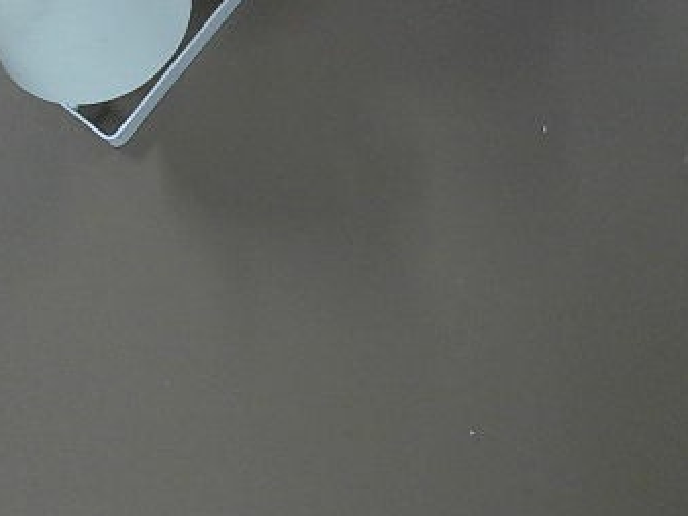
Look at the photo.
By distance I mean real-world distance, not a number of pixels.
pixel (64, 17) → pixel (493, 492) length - 254 millimeters.
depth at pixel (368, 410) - 408 millimeters.
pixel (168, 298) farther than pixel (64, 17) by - 119 millimeters.
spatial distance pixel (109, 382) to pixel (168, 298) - 45 millimeters.
